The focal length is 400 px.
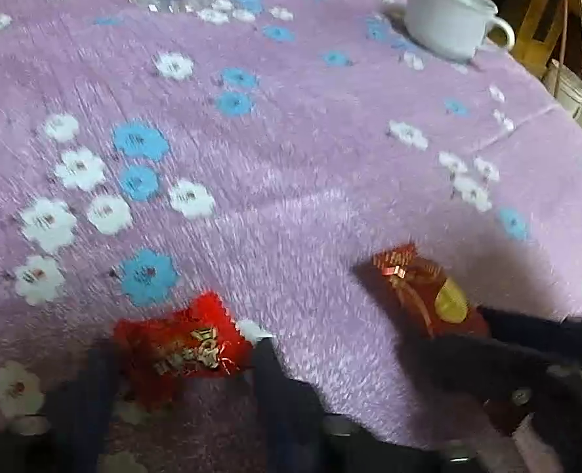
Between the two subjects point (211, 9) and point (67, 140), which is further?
point (211, 9)

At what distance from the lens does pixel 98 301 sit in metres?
0.128

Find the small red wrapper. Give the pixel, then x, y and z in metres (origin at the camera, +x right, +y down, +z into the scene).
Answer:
(184, 338), at (-0.030, 0.030, 0.112)

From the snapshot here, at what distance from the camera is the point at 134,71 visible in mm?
218

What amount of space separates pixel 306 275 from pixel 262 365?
6.0 centimetres

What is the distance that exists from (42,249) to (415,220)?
167 millimetres

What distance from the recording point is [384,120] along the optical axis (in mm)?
239

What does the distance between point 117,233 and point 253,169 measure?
0.230ft

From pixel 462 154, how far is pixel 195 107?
166 mm

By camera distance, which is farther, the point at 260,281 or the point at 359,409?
the point at 260,281

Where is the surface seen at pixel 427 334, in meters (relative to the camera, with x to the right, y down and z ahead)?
(0.050, 0.033, 0.136)

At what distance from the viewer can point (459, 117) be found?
0.878 ft

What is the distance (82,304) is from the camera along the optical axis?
0.125m

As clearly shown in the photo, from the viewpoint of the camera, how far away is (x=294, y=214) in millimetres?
176

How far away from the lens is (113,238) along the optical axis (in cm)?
14.5

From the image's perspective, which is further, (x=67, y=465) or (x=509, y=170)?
(x=509, y=170)

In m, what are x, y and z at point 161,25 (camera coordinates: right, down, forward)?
(-0.088, -0.160, 0.263)

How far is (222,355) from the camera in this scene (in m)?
0.116
